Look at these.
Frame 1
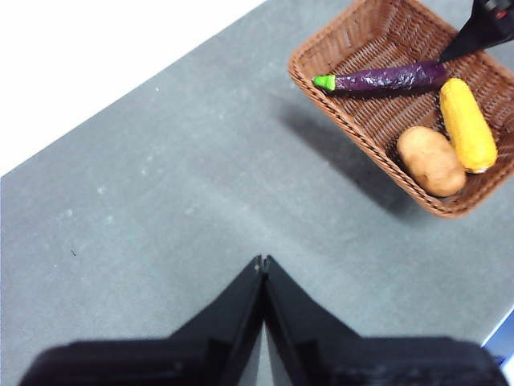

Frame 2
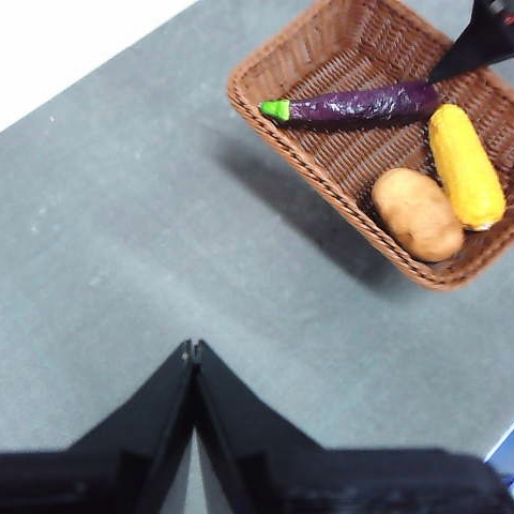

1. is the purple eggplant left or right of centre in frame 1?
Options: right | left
right
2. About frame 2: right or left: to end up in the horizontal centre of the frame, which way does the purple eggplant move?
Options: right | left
left
